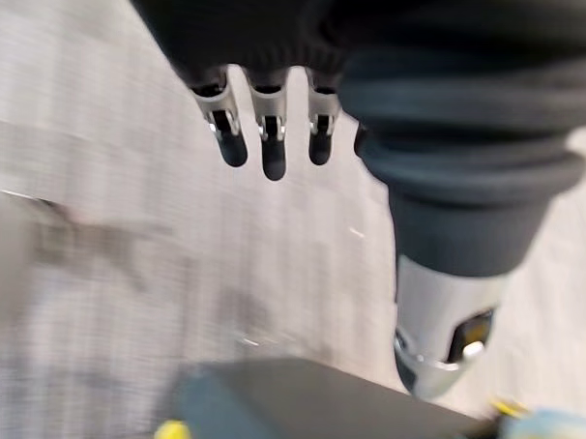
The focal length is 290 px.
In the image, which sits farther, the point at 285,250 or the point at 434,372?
the point at 285,250

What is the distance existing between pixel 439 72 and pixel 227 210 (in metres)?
0.545

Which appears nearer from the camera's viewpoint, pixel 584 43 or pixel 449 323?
pixel 584 43

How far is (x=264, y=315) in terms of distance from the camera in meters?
0.579

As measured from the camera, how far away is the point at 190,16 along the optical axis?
5.8cm

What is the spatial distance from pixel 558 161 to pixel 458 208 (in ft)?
0.061

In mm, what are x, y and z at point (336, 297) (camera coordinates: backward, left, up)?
(-675, -103, -181)

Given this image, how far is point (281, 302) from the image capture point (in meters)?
0.602

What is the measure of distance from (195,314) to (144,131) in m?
0.327

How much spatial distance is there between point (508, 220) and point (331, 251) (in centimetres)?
63.6

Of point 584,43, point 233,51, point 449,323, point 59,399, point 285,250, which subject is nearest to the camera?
point 584,43

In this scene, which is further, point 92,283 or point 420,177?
point 92,283

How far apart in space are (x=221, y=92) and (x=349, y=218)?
64.4cm

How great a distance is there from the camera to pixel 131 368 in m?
0.463

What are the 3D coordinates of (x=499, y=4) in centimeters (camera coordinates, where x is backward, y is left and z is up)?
(-3.8, -2.7, 2.8)

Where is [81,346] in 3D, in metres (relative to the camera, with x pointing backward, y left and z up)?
(-0.439, 0.307, -0.186)

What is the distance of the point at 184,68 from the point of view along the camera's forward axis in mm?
78

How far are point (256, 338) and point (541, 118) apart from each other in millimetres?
583

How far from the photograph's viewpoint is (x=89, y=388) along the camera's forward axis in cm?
43.5

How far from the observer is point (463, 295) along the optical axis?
89 millimetres

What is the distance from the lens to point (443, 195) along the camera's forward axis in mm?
59

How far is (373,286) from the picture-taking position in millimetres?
743

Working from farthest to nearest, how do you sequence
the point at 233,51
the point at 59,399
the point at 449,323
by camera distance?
the point at 59,399, the point at 449,323, the point at 233,51
